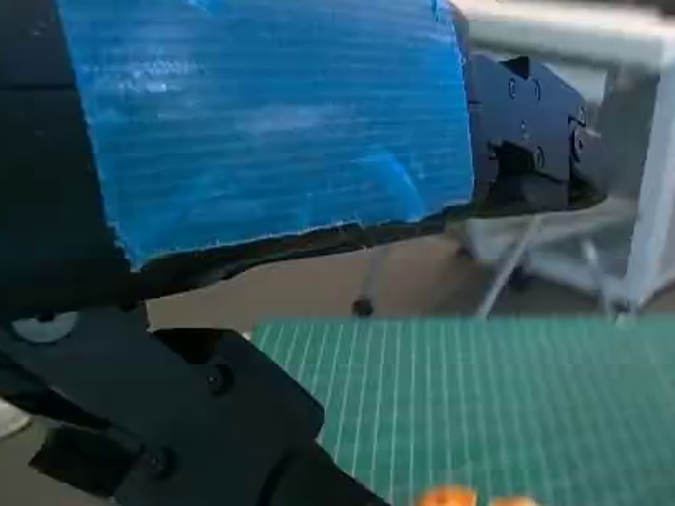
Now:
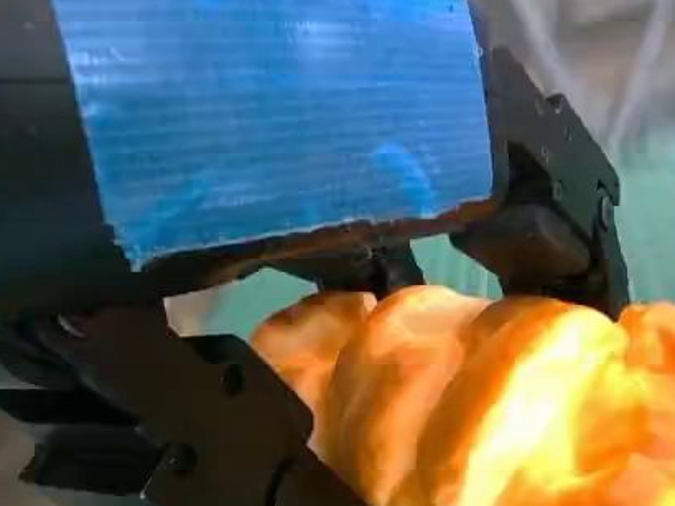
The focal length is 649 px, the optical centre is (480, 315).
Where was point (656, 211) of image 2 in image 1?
[580, 362]
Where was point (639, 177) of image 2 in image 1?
[567, 331]
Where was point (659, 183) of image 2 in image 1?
[581, 340]
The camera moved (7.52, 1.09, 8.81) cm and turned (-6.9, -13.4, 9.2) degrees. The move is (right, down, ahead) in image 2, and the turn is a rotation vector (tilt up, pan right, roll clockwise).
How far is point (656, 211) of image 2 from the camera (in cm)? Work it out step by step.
Same point in image 1: (580, 362)
Lens distortion: small
With the camera's turn undone = (580, 362) rotated by (6.9, 13.4, -9.2) degrees = (744, 254)
Parallax in x = 744 - 656 = 88 px
Pixels from centre = 744 - 480 = 264 px
Depth = (focal length * move right - pixels from centre * move ahead) / parallax = (649 * 7.52 - 264 * 8.81) / 88 = (4880.48 - 2325.84) / 88 = 2554.64 / 88 = 29.0 cm
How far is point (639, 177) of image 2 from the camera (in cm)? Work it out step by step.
Same point in image 1: (567, 331)
Lens distortion: small
With the camera's turn undone = (567, 331) rotated by (6.9, 13.4, -9.2) degrees = (725, 223)
Parallax in x = 725 - 639 = 86 px
Pixels from centre = 725 - 480 = 245 px
Depth = (focal length * move right - pixels from centre * move ahead) / parallax = (649 * 7.52 - 245 * 8.81) / 86 = (4880.48 - 2158.45) / 86 = 2722.03 / 86 = 31.7 cm
